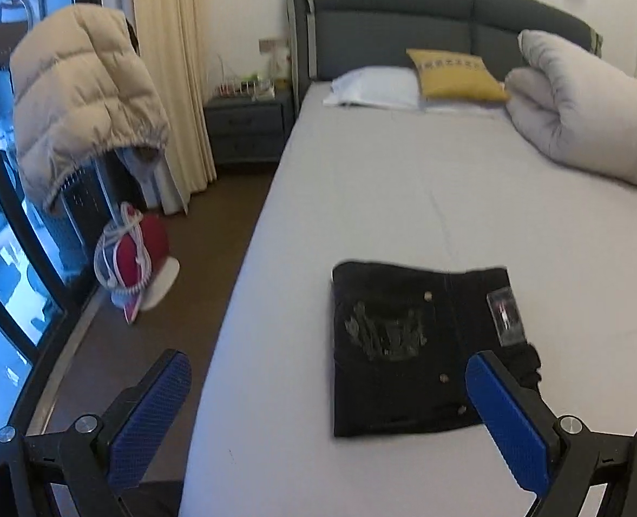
how far pixel (503,136) from pixel (318,303)
Answer in millimeters. Number only.
1060
how far pixel (147,30) from pixel (109,320)
Answer in millimeters. Number only.
1235
how far pixel (283,206) from pixel (445,181)
Answer in millimeters. Number only.
408
Range to pixel (503,136) in millimeters? Number only.
1082
